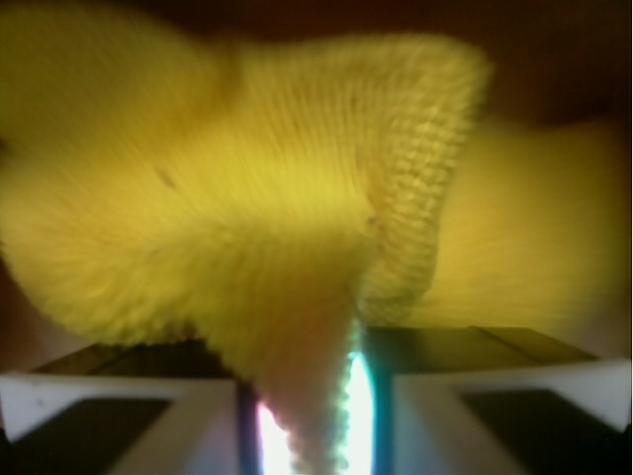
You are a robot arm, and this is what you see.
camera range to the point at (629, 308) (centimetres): 7.3
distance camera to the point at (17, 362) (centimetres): 8.0
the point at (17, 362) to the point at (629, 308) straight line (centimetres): 16.0
